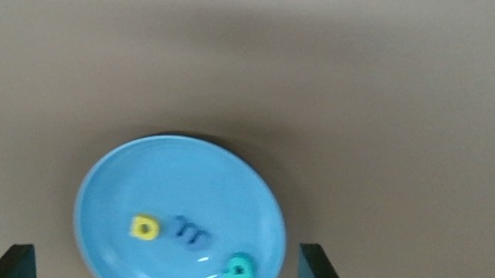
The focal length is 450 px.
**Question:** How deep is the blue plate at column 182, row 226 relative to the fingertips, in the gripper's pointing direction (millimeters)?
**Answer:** 264 mm

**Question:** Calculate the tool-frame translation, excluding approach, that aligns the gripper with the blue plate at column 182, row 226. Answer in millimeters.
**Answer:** 4 mm left / 100 mm down

